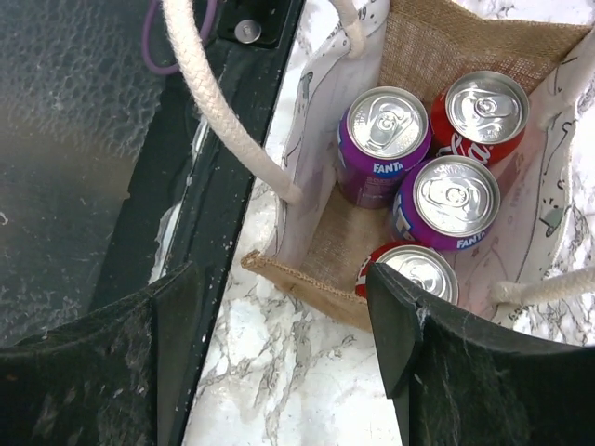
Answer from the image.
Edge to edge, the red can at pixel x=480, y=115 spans 6.0 centimetres.
